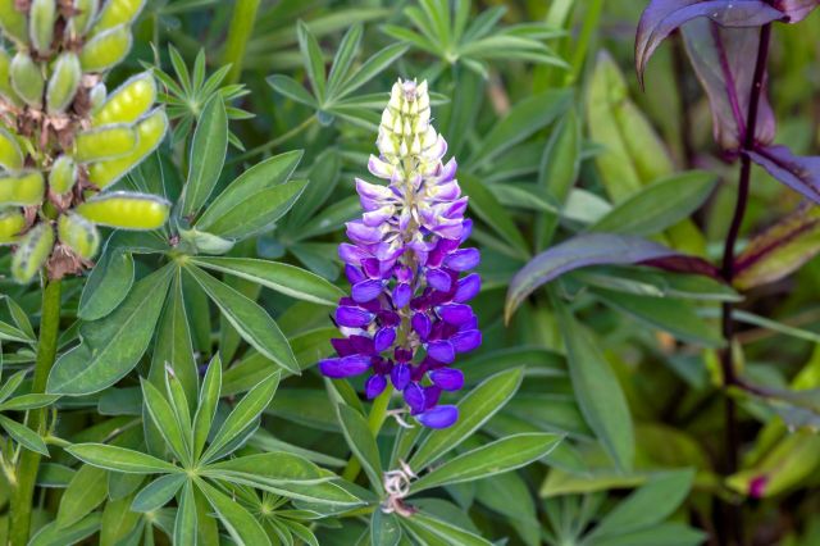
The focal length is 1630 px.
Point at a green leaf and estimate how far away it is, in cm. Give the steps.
Position in the image: (597, 390)
Endpoints: (555, 297), (629, 468)
Size in the image = sqrt((629 - 555)^2 + (468 - 297)^2) = 186 px
Real size ≈ 9.2 cm
Depth = focal length * real size / size in the image = 1630 * 9.2 / 186 = 80.6 cm
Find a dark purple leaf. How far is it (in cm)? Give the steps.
Position in the image: (592, 256)
Endpoints: (513, 277), (702, 262)
Size in the image = sqrt((702 - 513)^2 + (277 - 262)^2) = 190 px
Real size ≈ 9.1 cm
Depth = focal length * real size / size in the image = 1630 * 9.1 / 190 = 78.1 cm
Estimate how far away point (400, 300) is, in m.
0.632
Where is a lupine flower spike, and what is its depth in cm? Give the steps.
Position in the image: (409, 267)
Endpoints: (411, 82), (411, 413)
Size in the image = 413 - 82 = 331 px
Real size ≈ 12.9 cm
Depth = focal length * real size / size in the image = 1630 * 12.9 / 331 = 63.5 cm
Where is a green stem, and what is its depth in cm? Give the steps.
Position in the image: (373, 427)
Endpoints: (347, 479), (391, 385)
Size in the image = sqrt((391 - 347)^2 + (479 - 385)^2) = 104 px
Real size ≈ 4.4 cm
Depth = focal length * real size / size in the image = 1630 * 4.4 / 104 = 69.0 cm
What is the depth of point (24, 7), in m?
0.589
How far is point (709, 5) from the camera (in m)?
0.697
